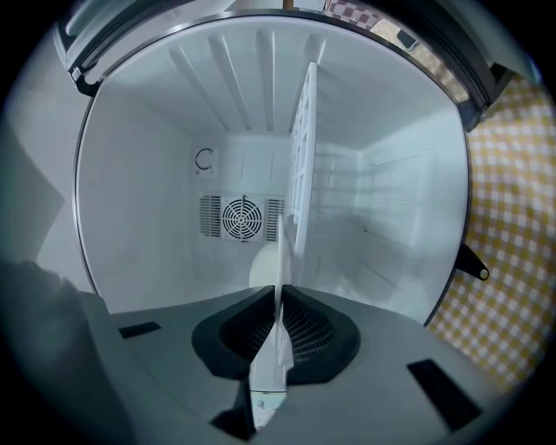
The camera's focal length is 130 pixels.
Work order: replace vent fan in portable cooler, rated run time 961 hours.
**Depth reading at the spot at (x=391, y=182)? In m, please. Round it. Leave out the unit.**
0.17

**depth from camera for the spot at (x=389, y=283)
In m, please. Round it. Leave out the unit.**
0.16

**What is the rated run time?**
961 hours

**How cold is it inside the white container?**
Can't tell from the photo.

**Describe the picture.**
A fisheye view over a gripper looks into a white container with an upright divider and a round vent, with yellow and white checked cloth to the right.

**Is the spot at (x=301, y=175) in front of the spot at (x=215, y=115), as seen from the camera? Write 1 for yes and 0 for no.**
1

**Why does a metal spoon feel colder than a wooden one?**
Metal conducts heat away from your hand faster than wood does.

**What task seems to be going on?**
A gripper seems to be reaching into an open white container, perhaps to handle something inside it.

